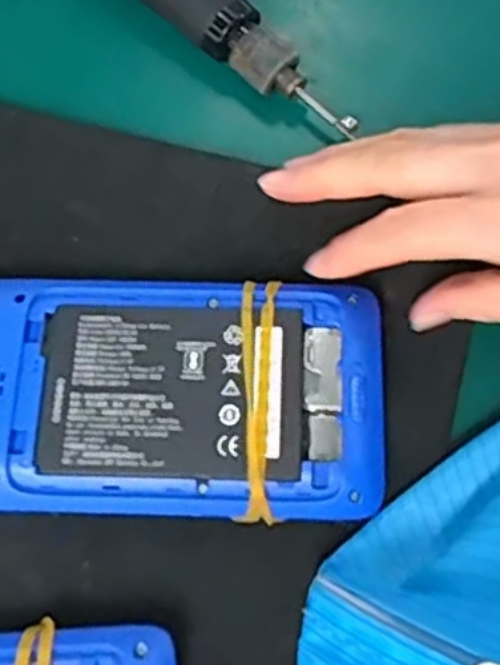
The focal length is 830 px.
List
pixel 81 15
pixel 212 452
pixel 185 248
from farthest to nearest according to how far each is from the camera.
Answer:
1. pixel 81 15
2. pixel 185 248
3. pixel 212 452

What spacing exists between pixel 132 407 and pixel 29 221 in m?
0.095

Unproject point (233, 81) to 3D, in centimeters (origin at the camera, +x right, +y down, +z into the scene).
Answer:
(-0.7, -11.1, 35.2)

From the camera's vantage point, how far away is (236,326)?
0.301 metres

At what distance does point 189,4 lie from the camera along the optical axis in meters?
0.342

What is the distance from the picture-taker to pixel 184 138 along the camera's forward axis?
0.358 metres

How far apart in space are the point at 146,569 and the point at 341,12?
0.246 m

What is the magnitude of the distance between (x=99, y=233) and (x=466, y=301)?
14.6 centimetres

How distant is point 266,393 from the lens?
0.967 ft

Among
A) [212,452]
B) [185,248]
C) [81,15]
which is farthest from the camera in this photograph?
[81,15]

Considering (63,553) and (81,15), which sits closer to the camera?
(63,553)

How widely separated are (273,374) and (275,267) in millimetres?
41

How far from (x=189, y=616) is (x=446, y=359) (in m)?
0.130

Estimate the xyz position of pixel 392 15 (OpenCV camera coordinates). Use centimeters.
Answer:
(6.6, -14.6, 36.3)

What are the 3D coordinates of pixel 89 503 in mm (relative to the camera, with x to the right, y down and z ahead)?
(-54, 56, 295)

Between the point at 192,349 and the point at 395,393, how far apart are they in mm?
81

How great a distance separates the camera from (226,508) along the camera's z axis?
29.5cm

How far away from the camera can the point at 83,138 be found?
1.131 feet

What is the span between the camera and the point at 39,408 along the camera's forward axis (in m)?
0.299

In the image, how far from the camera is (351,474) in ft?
0.957

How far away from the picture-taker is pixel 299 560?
0.983 feet

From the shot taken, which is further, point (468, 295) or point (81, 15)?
point (81, 15)

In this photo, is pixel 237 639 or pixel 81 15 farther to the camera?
pixel 81 15
